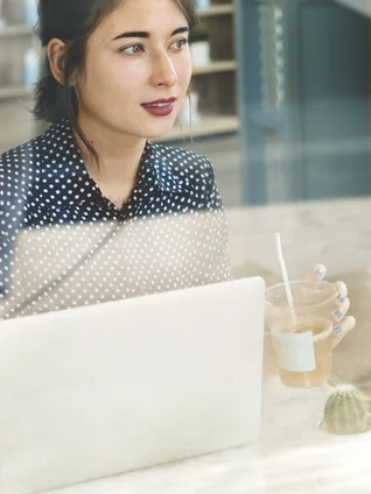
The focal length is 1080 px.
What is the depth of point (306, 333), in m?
1.430
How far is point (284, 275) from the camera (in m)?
1.435
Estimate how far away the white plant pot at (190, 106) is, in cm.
184.6
